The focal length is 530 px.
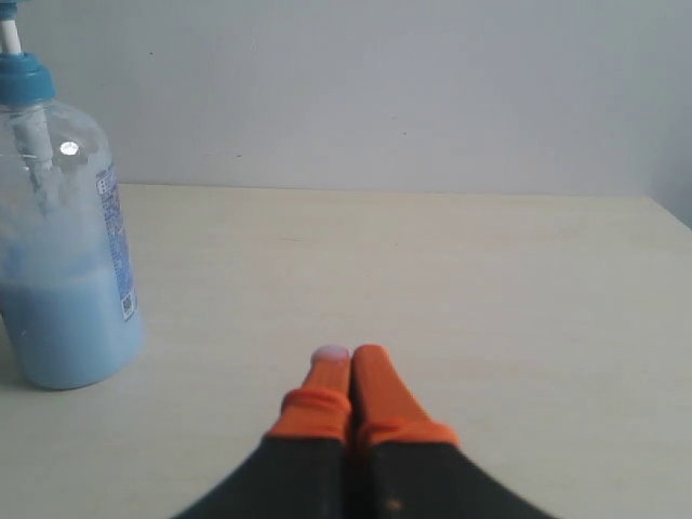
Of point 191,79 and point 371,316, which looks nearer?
point 371,316

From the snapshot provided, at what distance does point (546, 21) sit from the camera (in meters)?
0.552

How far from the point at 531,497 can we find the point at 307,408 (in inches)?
10.44

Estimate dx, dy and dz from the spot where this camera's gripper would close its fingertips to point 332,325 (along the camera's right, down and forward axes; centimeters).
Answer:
(-1.1, 3.7, 30.5)

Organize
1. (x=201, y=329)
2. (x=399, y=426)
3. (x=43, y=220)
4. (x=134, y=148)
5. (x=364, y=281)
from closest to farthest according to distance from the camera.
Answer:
(x=399, y=426)
(x=43, y=220)
(x=201, y=329)
(x=364, y=281)
(x=134, y=148)

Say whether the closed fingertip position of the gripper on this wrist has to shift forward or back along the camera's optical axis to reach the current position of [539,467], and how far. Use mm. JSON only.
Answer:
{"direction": "forward", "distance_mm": 197}

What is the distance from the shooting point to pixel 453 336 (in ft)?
1.368

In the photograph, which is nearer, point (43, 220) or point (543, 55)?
point (43, 220)

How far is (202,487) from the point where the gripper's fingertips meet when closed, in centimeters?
22.2

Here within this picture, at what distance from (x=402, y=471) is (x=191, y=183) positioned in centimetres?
62.4

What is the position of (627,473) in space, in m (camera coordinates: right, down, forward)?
(0.166, 0.138, 0.316)

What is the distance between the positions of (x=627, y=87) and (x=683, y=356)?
31.4 cm

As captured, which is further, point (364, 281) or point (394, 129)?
point (394, 129)

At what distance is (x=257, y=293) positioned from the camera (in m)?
0.462

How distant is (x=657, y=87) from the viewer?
584 millimetres

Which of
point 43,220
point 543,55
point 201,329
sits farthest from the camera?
point 543,55

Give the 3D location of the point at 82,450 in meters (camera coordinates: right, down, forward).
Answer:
(-0.155, 0.126, 0.318)

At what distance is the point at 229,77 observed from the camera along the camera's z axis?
58.8cm

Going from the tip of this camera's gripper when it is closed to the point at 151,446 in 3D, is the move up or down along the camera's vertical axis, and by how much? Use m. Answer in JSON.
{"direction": "down", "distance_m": 0.091}

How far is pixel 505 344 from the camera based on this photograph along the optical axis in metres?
0.411

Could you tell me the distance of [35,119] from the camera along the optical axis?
11.67 inches

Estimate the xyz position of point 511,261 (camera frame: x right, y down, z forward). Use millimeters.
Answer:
(162, 23, 519)

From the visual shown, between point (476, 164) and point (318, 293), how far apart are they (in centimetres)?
28.3

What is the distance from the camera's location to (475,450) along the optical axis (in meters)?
0.326

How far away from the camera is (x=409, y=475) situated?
0.070 meters

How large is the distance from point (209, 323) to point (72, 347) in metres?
0.105

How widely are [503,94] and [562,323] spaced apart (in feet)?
0.906
